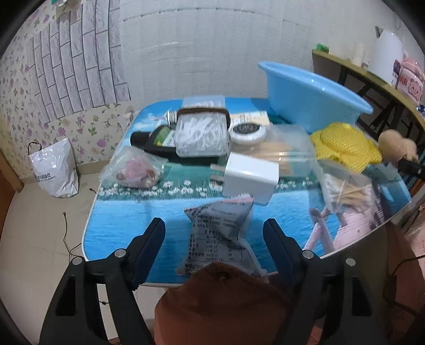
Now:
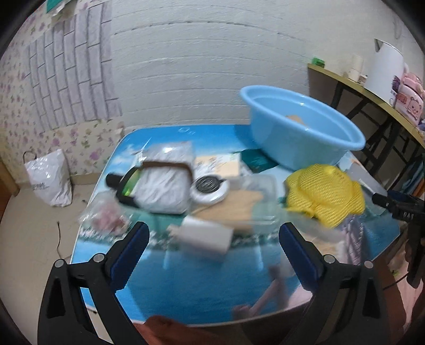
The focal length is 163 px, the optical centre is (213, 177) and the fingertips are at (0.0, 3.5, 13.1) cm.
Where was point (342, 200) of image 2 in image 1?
[362, 150]
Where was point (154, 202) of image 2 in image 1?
[195, 142]
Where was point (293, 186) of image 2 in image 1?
[316, 141]
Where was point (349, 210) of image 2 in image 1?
[369, 159]
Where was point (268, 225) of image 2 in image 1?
[307, 162]
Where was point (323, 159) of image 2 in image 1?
[338, 121]
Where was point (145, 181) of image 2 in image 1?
[182, 128]
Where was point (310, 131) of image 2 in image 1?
[327, 90]
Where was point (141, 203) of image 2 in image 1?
[178, 147]
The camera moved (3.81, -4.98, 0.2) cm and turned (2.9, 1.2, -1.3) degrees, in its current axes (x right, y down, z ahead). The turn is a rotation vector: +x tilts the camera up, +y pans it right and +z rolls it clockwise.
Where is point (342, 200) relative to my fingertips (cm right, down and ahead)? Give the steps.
Same point in image 1: (362, 150)
Lens distortion: too large to triangulate
Estimated depth ~ 14.4 cm
Right of the camera ~ 15.0 cm
Down from the camera ~ 2.7 cm
From the fingertips = (right, down, depth) - fingertips = (15.0, 2.7, 14.4) - (0.0, 3.5, 13.1) = (15.0, -0.8, 1.3) cm
Is that point where the fingertips would close? no
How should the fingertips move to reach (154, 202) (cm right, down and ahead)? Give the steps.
Same point in image 1: (195, 142)
Lens distortion: small
With the camera's turn undone = (195, 142) rotated by (-2.9, -1.2, 1.3) degrees = (192, 150)
Disparity in y = 150 - 202 = -52 px
Pixels from centre = 150 - 177 = -27 px
Depth = (focal length * move down - pixels from centre * move ahead) / disparity = (163 * (-4.98) - (-27) * 0.2) / (-52) = (-811.74 - (-5.4)) / (-52) = -806.34 / (-52) = 15.5 cm
Right of the camera ~ -5.9 cm
Down from the camera ~ 2.5 cm
From the fingertips = (right, down, depth) - fingertips = (-5.9, 2.5, 15.5) - (0.0, 3.5, 13.1) = (-5.9, -1.0, 2.4) cm
Is that point where the fingertips would close? no
